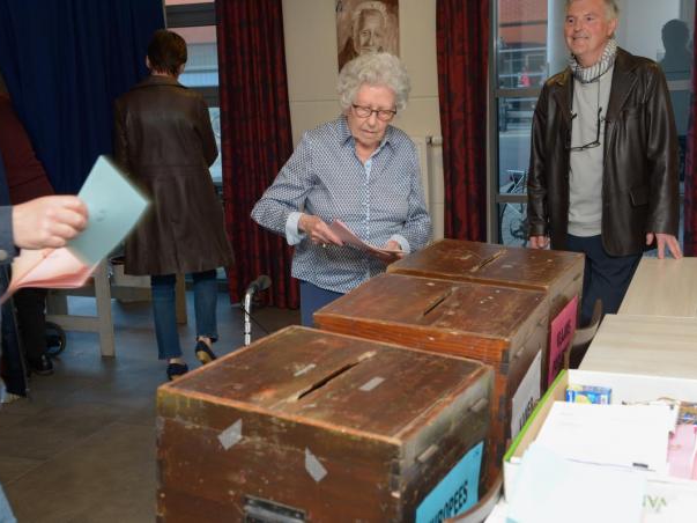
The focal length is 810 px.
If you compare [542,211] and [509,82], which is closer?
[542,211]

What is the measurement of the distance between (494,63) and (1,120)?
2.61 metres

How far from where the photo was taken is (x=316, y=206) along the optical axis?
7.26 feet

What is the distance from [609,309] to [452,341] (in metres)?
1.60

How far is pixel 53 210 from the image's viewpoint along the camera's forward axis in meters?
1.17

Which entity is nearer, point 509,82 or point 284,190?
point 284,190

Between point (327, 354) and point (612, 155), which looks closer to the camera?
point (327, 354)

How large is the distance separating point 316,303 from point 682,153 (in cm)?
291

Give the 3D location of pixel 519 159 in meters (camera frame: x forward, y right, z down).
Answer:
(4.80, 1.01, -0.61)

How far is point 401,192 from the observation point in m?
2.22

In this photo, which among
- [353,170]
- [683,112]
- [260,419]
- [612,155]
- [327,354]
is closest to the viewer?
[260,419]

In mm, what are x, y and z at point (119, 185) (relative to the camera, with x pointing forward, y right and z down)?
(1156, -325, -107)

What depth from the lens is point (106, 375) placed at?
410 centimetres

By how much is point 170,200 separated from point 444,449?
3006 millimetres

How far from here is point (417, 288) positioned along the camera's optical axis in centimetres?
157

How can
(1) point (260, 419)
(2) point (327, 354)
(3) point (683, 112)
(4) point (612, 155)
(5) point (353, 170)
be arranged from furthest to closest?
(3) point (683, 112)
(4) point (612, 155)
(5) point (353, 170)
(2) point (327, 354)
(1) point (260, 419)

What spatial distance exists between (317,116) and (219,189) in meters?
1.05

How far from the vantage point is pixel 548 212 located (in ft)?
9.56

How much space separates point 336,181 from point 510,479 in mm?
1279

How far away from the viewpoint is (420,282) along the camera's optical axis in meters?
1.61

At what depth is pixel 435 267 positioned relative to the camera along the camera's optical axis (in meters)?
1.76

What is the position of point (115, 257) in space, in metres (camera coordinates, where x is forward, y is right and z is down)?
(5.04, -1.44, -0.02)

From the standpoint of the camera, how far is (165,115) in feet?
12.2
